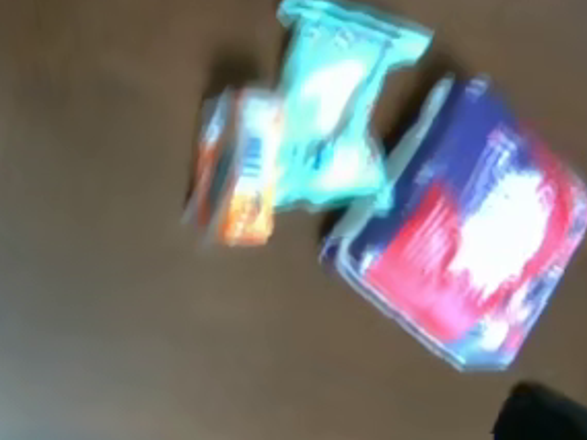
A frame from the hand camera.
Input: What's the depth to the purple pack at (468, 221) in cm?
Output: approx. 39.1 centimeters
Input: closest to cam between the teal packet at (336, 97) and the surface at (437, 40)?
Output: the teal packet at (336, 97)
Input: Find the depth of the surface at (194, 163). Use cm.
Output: approx. 37.8 centimeters
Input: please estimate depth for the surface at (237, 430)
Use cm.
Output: approx. 40.2 centimeters
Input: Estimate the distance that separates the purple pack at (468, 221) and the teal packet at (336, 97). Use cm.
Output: approx. 10.0 centimeters
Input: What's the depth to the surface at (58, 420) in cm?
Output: approx. 35.1 centimeters
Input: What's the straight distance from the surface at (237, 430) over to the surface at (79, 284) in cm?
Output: approx. 13.1 centimeters
